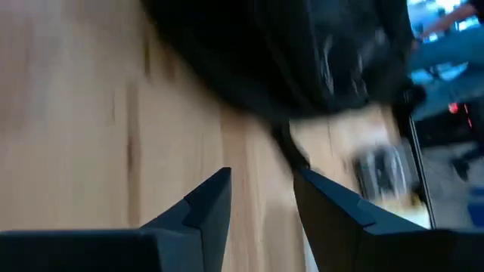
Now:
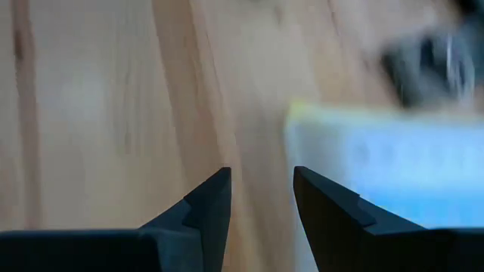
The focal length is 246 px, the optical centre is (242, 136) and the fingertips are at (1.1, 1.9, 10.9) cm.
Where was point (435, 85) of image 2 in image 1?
[383, 184]
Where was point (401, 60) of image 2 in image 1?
[365, 165]
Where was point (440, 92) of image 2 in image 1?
[385, 189]
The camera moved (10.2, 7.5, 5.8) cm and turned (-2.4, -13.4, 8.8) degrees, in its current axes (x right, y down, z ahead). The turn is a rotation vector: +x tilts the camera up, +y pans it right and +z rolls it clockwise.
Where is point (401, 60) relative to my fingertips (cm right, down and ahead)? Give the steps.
Match in image 1: (365, 165)
Lens distortion: small
With the camera's turn undone = (365, 165) rotated by (2.4, 13.4, -8.8) degrees = (450, 131)
Parallax in y = 131 - 60 = 71 px
Pixels from centre = 131 - 136 = -5 px
Depth = (focal length · move down - pixels from centre · move ahead) / parallax = (246 · 7.5 - (-5) · 5.8) / 71 = (1845 - (-29)) / 71 = 1874 / 71 = 26.4 cm
Right of the camera ≈ 17.3 cm
Down from the camera ≈ -8.3 cm
From the fingertips = (right, down, depth) - fingertips = (17.3, -8.3, 26.4) - (1.1, 1.9, 10.9) = (16.2, -10.2, 15.5) cm
If I closed now, would that point be between the fingertips? no
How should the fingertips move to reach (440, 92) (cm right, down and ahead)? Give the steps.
Match in image 1: (385, 189)
Lens distortion: small
With the camera's turn undone = (385, 189) rotated by (2.4, 13.4, -8.8) degrees = (482, 156)
Parallax in y = 156 - 92 = 64 px
Pixels from centre = 156 - 136 = 20 px
Depth = (focal length · move down - pixels from centre · move ahead) / parallax = (246 · 7.5 - 20 · 5.8) / 64 = (1845 - 116) / 64 = 1729 / 64 = 27.0 cm
Right of the camera ≈ 22.1 cm
Down from the camera ≈ -4.9 cm
From the fingertips = (right, down, depth) - fingertips = (22.1, -4.9, 27.0) - (1.1, 1.9, 10.9) = (21.0, -6.8, 16.1) cm
If I closed now, would that point be between the fingertips? no
